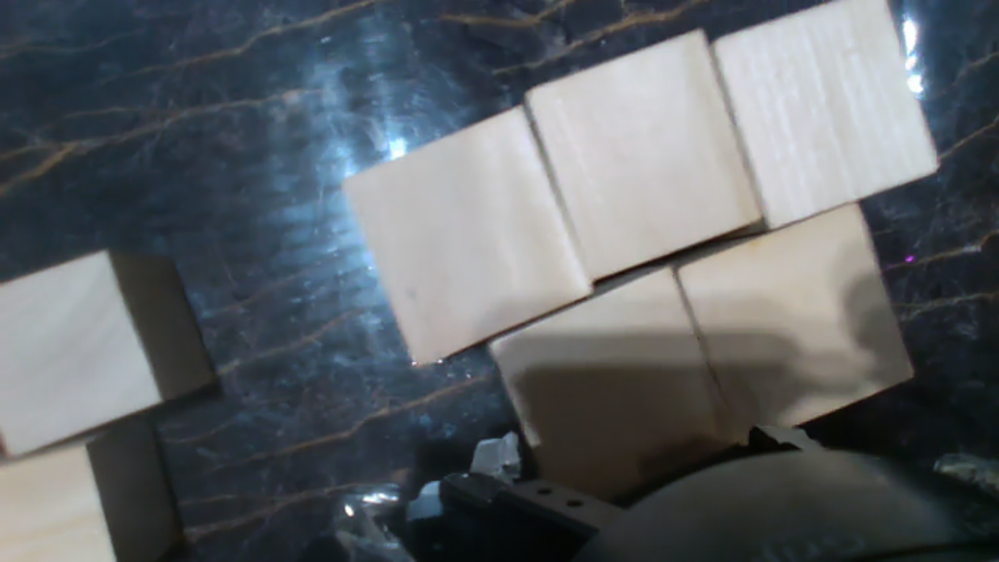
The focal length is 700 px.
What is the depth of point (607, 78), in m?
0.21
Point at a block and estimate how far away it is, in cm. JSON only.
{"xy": [456, 208], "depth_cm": 21.1}
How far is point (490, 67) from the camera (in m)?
0.27
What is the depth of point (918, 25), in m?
0.28
